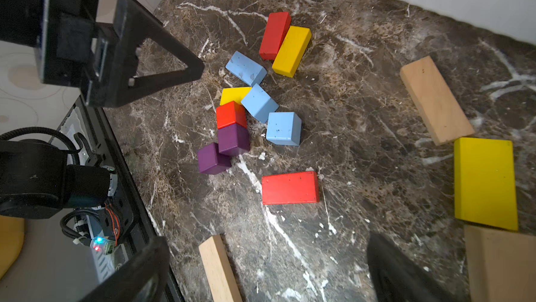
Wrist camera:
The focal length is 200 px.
Query: Measured only along the gripper's pointing direction, how far away from the fingertips is the long red block? Use m. Number only.
Result: 0.105
Query: Check whether the end effector's approach axis comes within 0.027 m of the long red block.
Result: no
